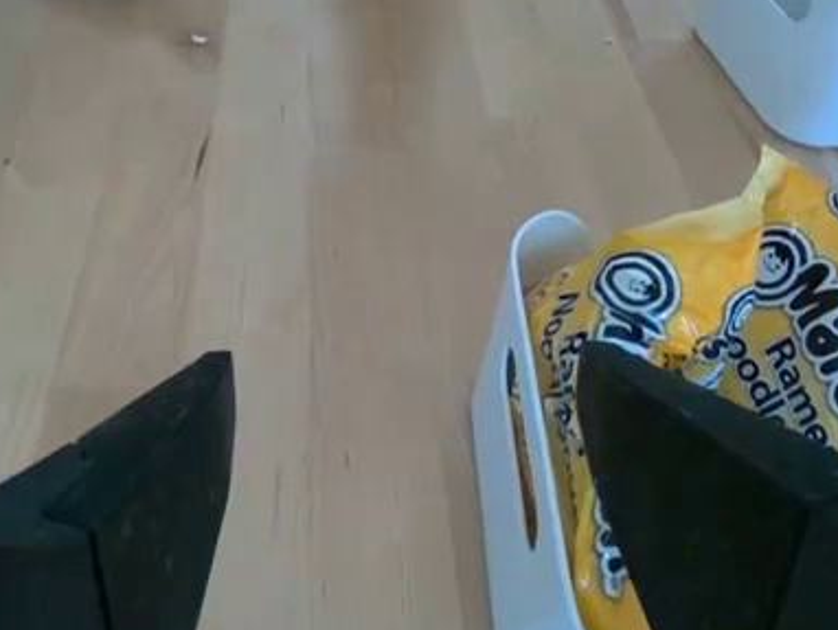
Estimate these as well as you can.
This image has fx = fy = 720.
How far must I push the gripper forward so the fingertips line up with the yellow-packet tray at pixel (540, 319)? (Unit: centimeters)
8 cm.

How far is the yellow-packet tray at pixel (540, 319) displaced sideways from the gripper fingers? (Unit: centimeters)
Right by 5 cm.

